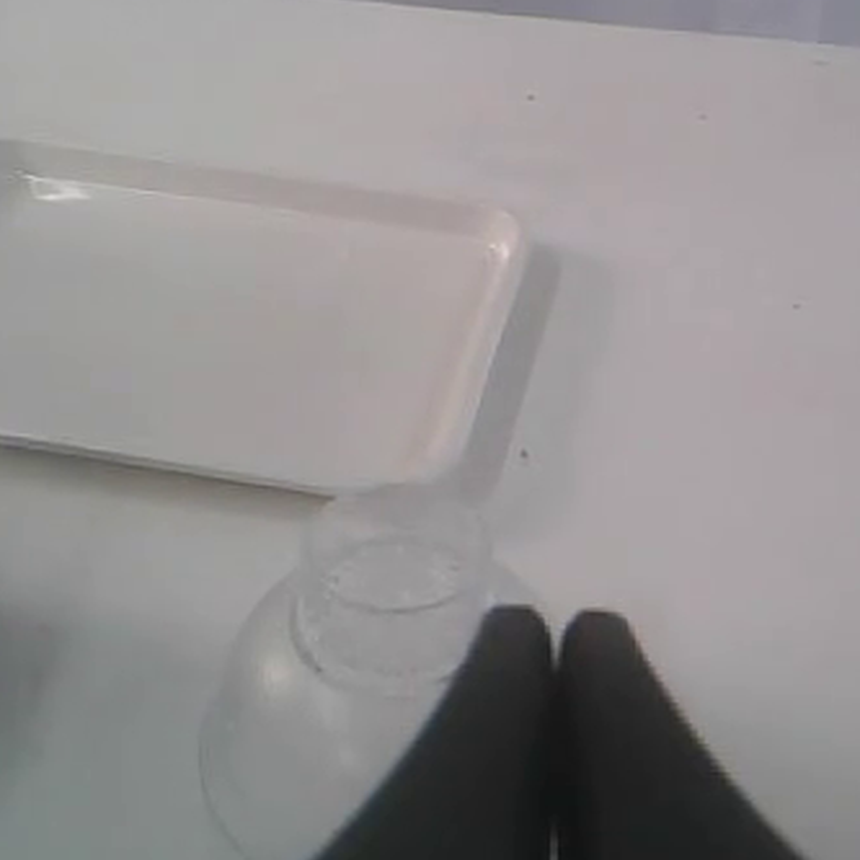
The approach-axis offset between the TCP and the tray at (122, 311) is 34.5 cm.
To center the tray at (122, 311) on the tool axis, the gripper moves 14.9 cm to the left and 5.6 cm down.
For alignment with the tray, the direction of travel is left.
